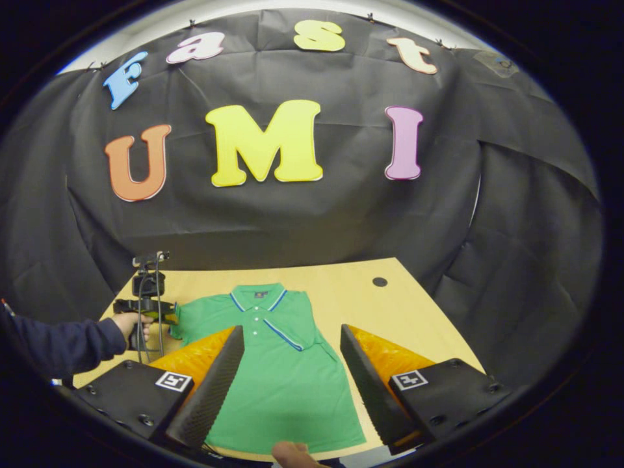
lens-to-shirt at column 283, row 383 distance ... 32.4 centimeters
more distant: point column 363, row 341 or point column 351, row 123 ... point column 351, row 123
camera-to-point column 405, row 290 distance ... 64.4 centimeters
range to point column 207, row 123 ... 51.1 centimeters
